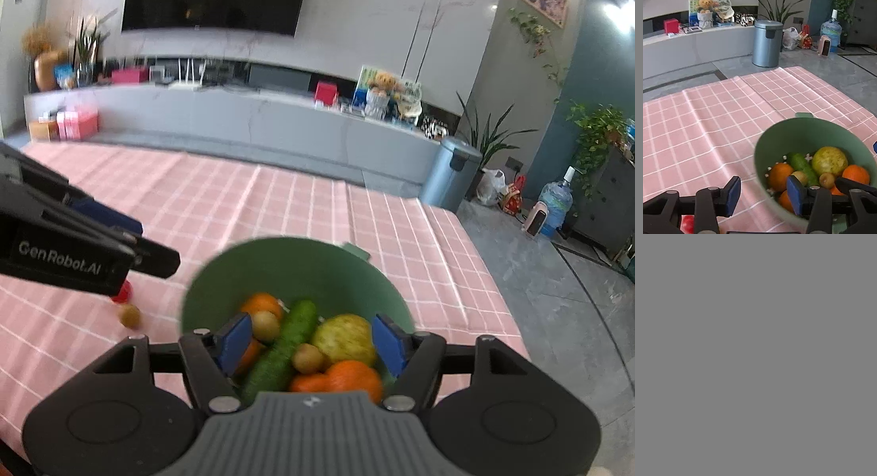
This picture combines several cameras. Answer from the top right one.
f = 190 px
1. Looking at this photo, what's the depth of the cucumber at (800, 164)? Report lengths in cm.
30.5
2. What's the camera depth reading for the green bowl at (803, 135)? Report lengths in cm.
34.4
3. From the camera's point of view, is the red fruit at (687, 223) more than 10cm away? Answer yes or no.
Yes.
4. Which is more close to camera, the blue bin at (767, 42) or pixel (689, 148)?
pixel (689, 148)
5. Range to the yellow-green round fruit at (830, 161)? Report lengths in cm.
28.8
